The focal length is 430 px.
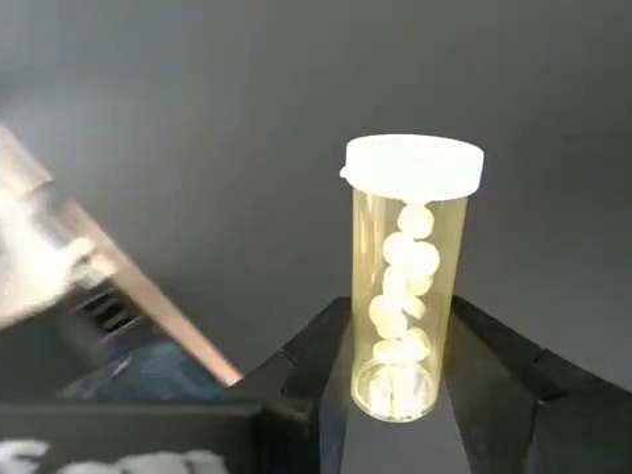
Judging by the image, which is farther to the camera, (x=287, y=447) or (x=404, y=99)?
(x=404, y=99)

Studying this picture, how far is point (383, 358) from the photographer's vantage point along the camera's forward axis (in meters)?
0.090

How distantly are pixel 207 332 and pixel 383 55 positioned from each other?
0.246 meters

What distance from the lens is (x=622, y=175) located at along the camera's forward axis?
114mm

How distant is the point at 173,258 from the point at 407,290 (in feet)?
0.842

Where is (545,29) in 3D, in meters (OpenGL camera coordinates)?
(0.064, 0.058, -0.112)

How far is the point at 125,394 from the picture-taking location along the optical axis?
0.331m

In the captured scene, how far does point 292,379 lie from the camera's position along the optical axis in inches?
2.49

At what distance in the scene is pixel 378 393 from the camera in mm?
92

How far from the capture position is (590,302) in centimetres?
13.4

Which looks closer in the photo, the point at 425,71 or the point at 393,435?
the point at 425,71

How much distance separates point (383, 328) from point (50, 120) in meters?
0.359

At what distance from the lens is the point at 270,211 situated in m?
0.221

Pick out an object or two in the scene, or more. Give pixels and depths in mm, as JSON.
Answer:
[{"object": "yellow bottle", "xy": [406, 269], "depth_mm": 83}]

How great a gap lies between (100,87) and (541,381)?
0.299 m

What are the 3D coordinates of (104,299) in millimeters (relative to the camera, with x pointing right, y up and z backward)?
(-184, -55, -388)

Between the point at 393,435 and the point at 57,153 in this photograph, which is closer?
the point at 393,435

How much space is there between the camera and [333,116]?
17.2cm
